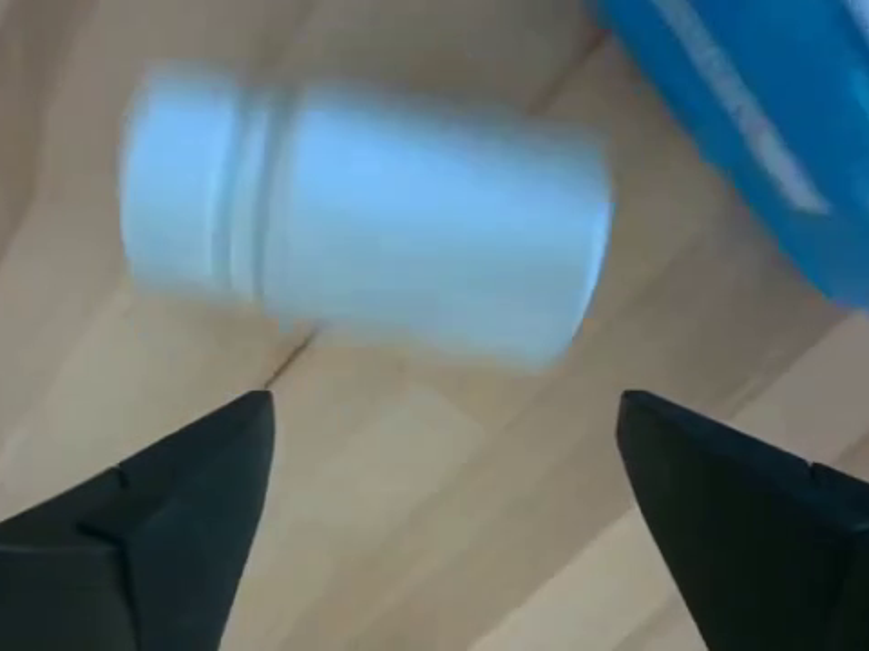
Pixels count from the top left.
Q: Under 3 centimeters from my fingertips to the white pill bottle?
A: nope
